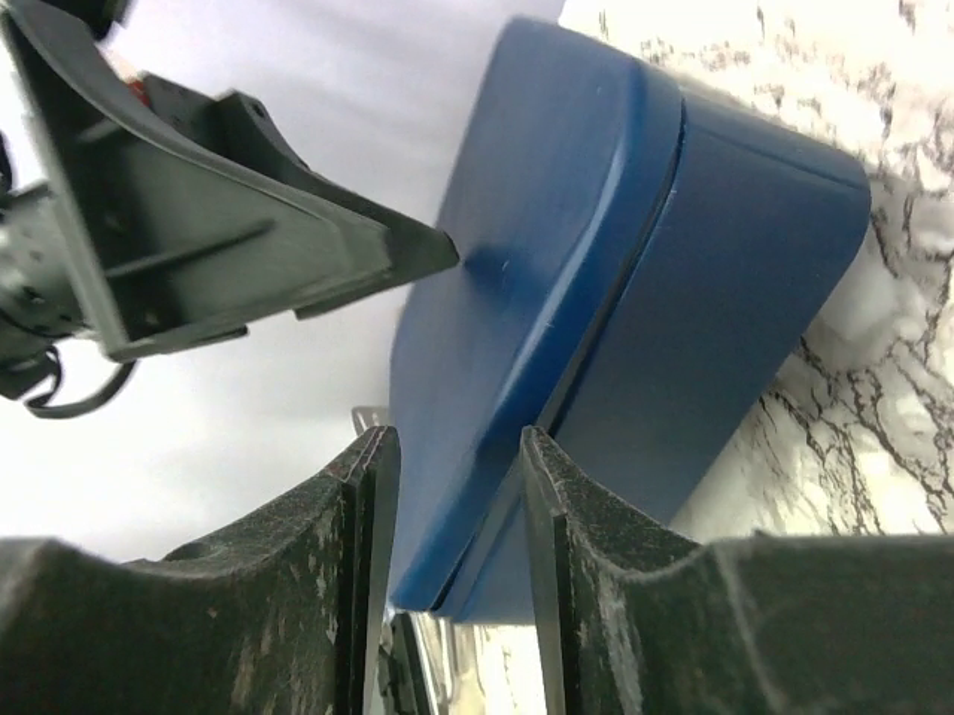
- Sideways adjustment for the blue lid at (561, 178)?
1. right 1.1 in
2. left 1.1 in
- 1.
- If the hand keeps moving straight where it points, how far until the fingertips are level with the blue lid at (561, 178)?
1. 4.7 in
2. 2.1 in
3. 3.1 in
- 2.
